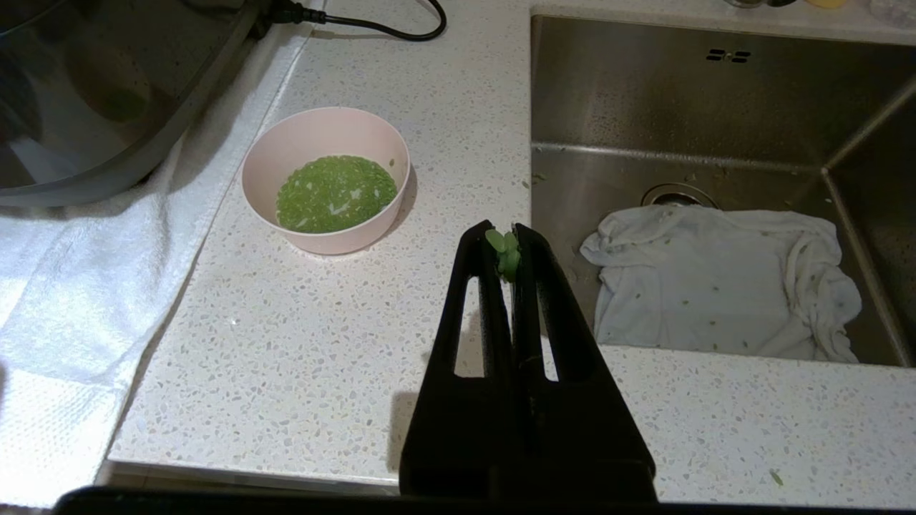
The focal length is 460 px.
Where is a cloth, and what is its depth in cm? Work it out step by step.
Position in the image: (723, 278)
Edge pixels: (595, 267), (857, 286)
Apparent span = √((857 − 595)² + (286 − 267)²) = 263 px
True span ≈ 30.2 cm
Distance from the camera = focal length × true span / apparent span = 460 × 30.2 / 263 = 52.8 cm
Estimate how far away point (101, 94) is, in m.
0.267
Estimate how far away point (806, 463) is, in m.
0.282
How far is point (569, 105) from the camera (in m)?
0.599
